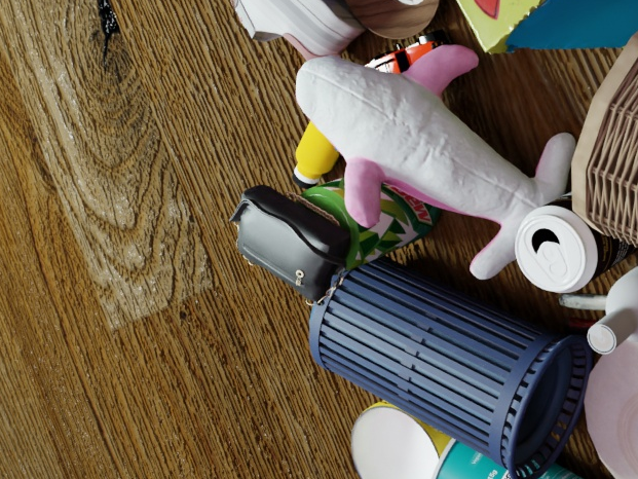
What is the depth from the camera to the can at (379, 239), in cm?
90.7
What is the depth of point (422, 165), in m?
0.801
